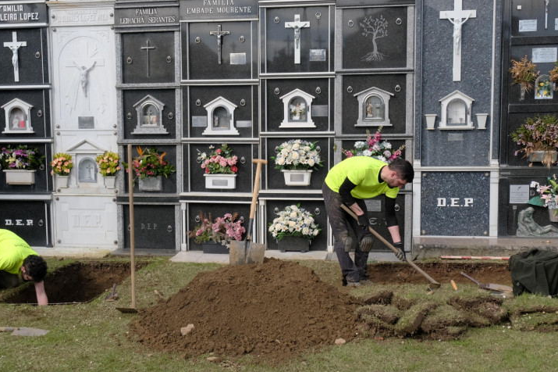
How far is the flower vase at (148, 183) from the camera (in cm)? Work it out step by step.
Opposite edges: (138, 183), (162, 183)
Actual size ≈ 38.8 cm
Size in pixels = 162 - 138 = 24 px
Focal length ≈ 580 px
Distance = focal length · actual size / size in pixels = 580 · 38.8 / 24 = 937.7 cm
